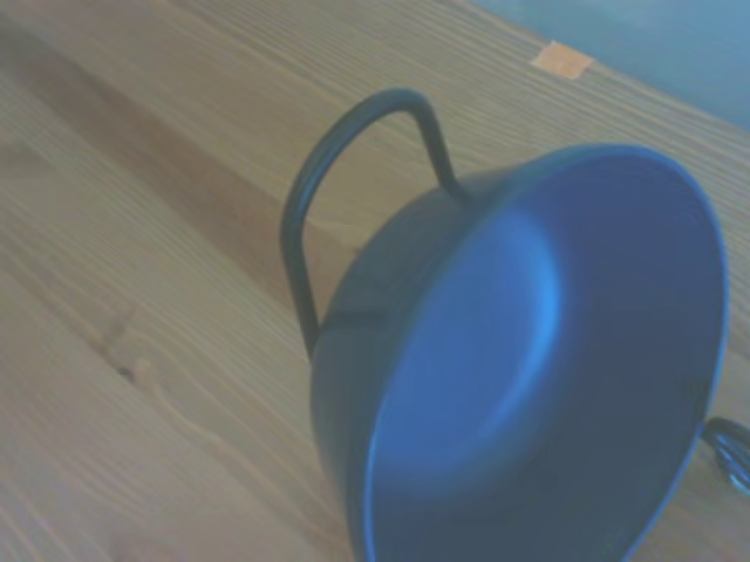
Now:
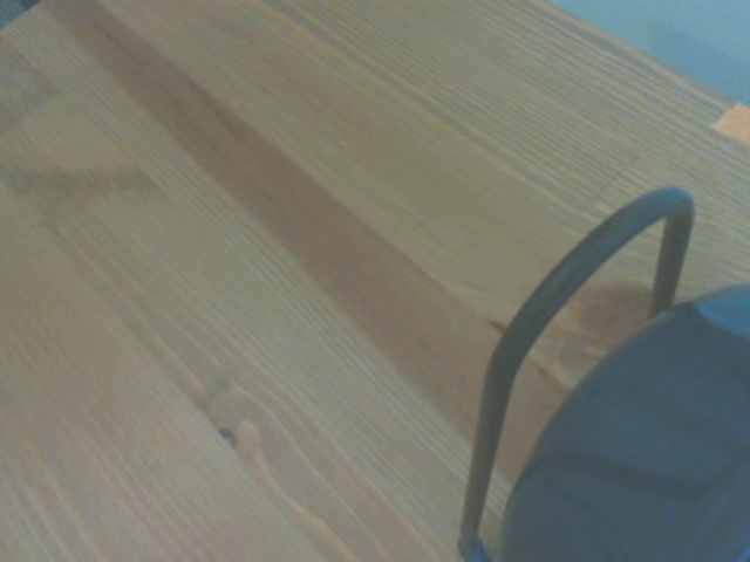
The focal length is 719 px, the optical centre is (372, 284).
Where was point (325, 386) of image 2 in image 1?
[211, 321]
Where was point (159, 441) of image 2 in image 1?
[64, 386]
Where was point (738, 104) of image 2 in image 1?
[554, 42]
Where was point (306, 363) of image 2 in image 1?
[193, 303]
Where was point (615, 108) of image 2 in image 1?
[450, 54]
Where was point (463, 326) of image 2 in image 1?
[329, 255]
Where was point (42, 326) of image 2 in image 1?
out of view
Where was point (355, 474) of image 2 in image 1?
[242, 391]
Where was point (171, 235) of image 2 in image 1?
[58, 203]
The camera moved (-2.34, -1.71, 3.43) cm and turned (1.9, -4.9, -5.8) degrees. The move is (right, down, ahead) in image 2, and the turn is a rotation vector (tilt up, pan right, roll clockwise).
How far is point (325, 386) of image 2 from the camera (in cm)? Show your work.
In image 1: (211, 321)
Lens distortion: small
Corrected for the turn = (211, 321) rotated by (-1.9, 4.9, 5.8) degrees = (270, 331)
Shift in x = 270 - 325 = -55 px
Pixels from centre = 270 - 372 = -102 px
Depth = (focal length * move right - pixels from centre * move ahead) / shift = (719 * (-2.34) - (-102) * 3.43) / (-55) = (-1682.46 - (-349.86)) / (-55) = -1332.6 / (-55) = 24.2 cm
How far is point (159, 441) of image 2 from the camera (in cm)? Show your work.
In image 1: (64, 386)
Lens distortion: small
Corrected for the turn = (64, 386) rotated by (-1.9, 4.9, 5.8) degrees = (124, 379)
Shift in y = 379 - 441 = -62 px
Pixels from centre = 379 - 284 = 95 px
Depth = (focal length * move down - pixels from centre * move ahead) / shift = (719 * (-1.71) - 95 * 3.43) / (-62) = (-1229.49 - 325.85) / (-62) = -1555.34 / (-62) = 25.1 cm
